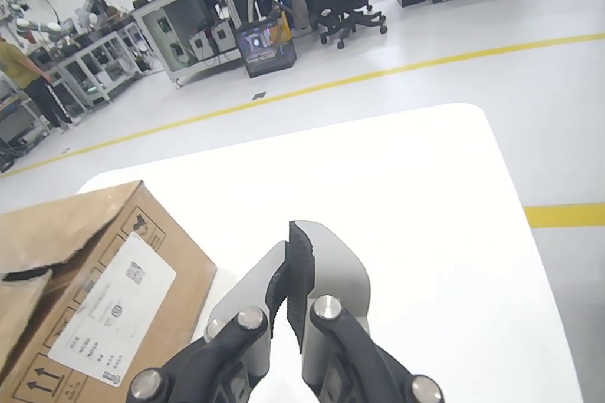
[request] Length of the white label at 102,337? [millimetres]
[reply] 127mm.
[request] Give me the direct distance from the white label at 102,337 to the cardboard box at 47,267. [millimetres]
[reply] 80mm.
